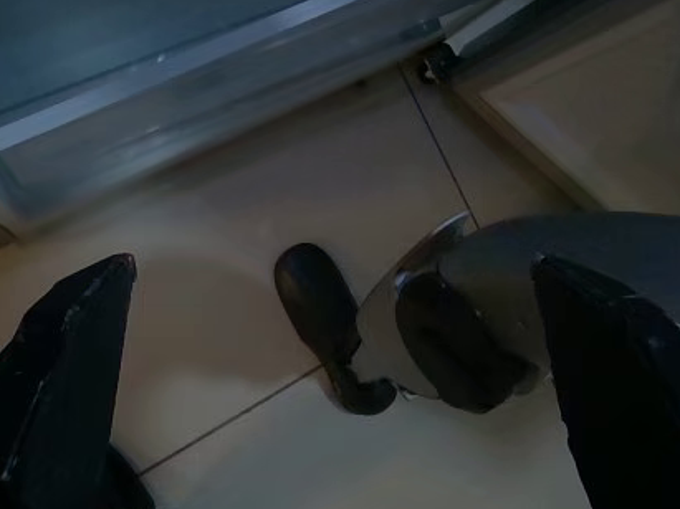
depth of the spot at pixel (242, 98) (centimetres)	53
closest between the spot at pixel (76, 104) and the spot at pixel (669, 28)	spot at pixel (76, 104)
depth difference (the spot at pixel (452, 200) farther than the spot at pixel (612, 95)) (centimetres)	18
